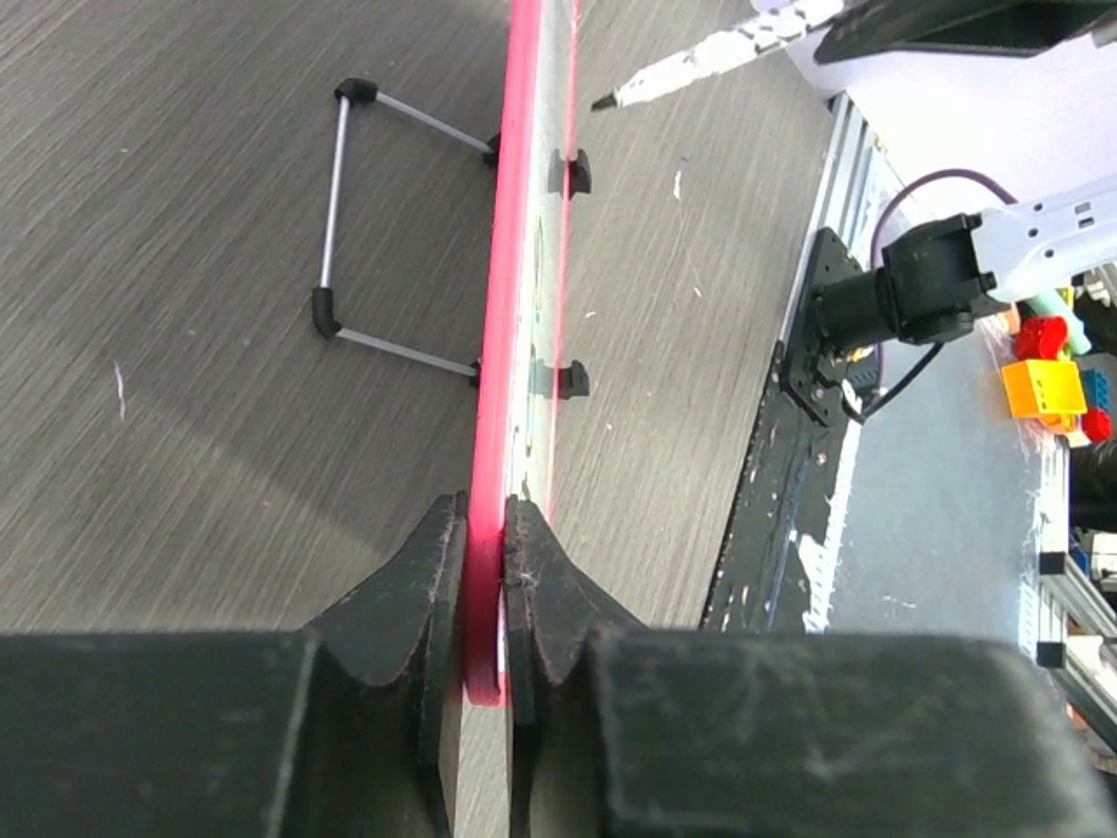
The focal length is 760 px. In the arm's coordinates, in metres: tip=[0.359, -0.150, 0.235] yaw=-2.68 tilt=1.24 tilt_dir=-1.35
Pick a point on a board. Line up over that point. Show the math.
Board: at (536, 144)
Spot straight below the gripper: (196, 587)
Error right in the picture ≈ -0.001 m
Error up in the picture ≈ 0.072 m
Picture right, in the arm's axes = (cos(yaw), sin(yaw)) = (cos(-2.68), sin(-2.68)) = (-0.895, -0.445)
Picture up, in the arm's axes = (-sin(yaw), cos(yaw)) = (0.445, -0.895)
Move = error right × picture right + error up × picture up = -0.001 × (-0.895, -0.445) + 0.072 × (0.445, -0.895) = (0.033, -0.064) m
Target = tip + move = (0.359, -0.150) + (0.033, -0.064) = (0.392, -0.214) m
Length of the move = √(0.033² + (-0.064)²) = 0.072 m
Lined up before moving (within 0.02 m)? 0.072 ≥ 0.02, so no
